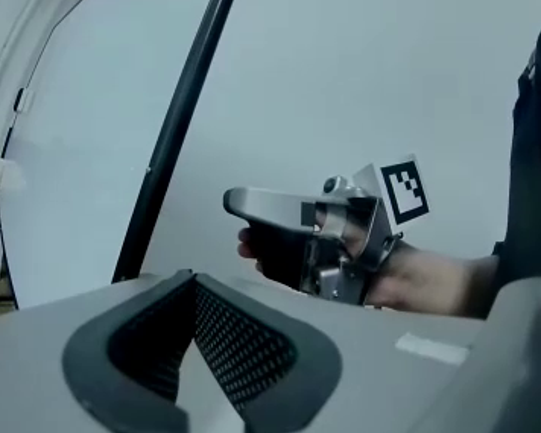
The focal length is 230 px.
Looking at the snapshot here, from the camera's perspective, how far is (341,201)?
20.9cm

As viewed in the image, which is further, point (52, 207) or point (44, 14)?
point (44, 14)

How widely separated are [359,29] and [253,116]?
0.475 meters

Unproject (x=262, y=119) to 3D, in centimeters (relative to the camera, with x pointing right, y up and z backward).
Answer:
(-1.5, 30.9, -70.5)

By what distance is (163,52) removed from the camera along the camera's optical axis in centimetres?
18.6

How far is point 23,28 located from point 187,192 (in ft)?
6.809

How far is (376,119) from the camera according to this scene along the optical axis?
63.5 centimetres

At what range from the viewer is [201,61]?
0.167 metres

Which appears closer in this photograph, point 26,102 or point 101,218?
point 101,218

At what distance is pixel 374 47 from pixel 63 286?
38.13 inches

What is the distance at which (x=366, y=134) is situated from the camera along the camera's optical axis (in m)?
0.641

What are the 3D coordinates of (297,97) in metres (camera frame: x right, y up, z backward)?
(0.101, 0.364, -0.680)

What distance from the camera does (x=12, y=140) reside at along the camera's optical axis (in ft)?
1.755

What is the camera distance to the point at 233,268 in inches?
28.44

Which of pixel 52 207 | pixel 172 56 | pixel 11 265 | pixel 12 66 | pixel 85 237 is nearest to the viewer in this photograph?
pixel 172 56

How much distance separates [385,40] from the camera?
616mm

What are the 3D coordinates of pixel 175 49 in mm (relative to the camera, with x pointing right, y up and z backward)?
(-87, 170, -179)

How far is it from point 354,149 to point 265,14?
2.057ft

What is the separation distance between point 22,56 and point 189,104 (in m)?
2.230

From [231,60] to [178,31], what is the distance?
667 mm

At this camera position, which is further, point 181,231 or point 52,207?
point 181,231

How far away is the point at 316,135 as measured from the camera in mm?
671

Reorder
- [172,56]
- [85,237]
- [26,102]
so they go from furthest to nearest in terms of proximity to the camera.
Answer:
[26,102]
[85,237]
[172,56]
